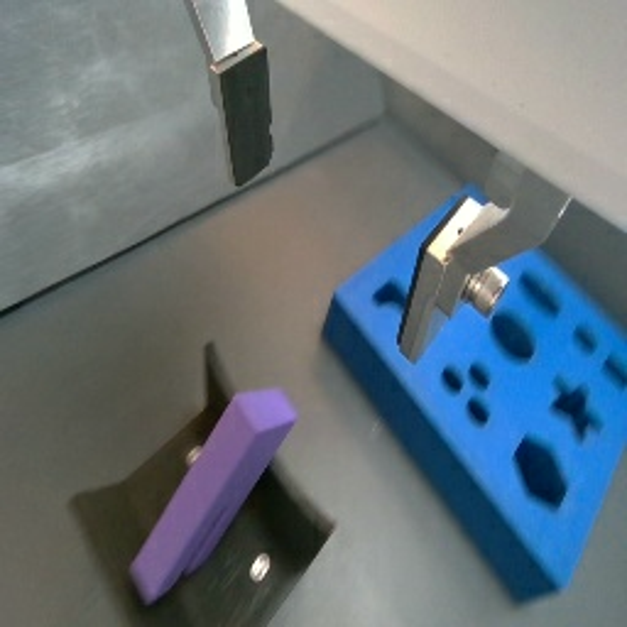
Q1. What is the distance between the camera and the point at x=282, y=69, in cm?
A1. Estimated at 46.5 cm.

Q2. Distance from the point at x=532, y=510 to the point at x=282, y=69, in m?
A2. That's roughly 0.428 m.

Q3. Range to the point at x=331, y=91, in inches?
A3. Roughly 20.2 in.

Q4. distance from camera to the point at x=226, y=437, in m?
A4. Estimated at 0.197 m.

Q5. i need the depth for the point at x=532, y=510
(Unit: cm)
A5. 27.2 cm from the camera.

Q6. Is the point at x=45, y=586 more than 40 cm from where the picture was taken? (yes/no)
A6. No

